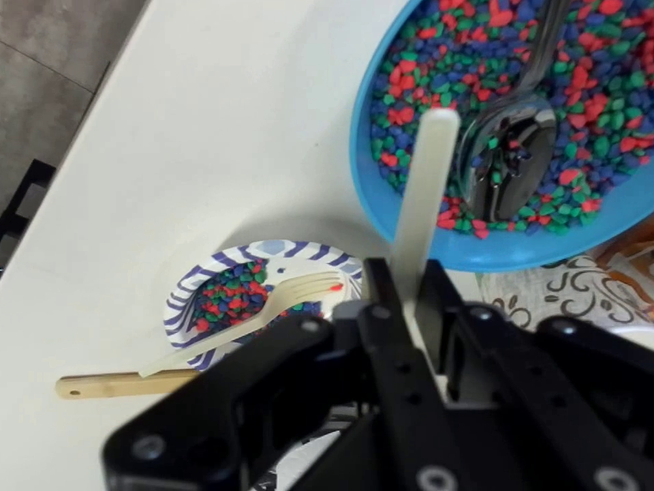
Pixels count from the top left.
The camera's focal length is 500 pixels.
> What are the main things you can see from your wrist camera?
Two bowls, colored pebbles, metal spoon, pale utensils, wooden handle
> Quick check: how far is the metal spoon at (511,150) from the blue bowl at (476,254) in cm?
About 5.9 centimeters
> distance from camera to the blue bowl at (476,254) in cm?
About 27.7 centimeters
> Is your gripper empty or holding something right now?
Holding something
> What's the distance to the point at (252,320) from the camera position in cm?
About 34.1 centimeters
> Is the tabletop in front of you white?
Yes, the tabletop is white.
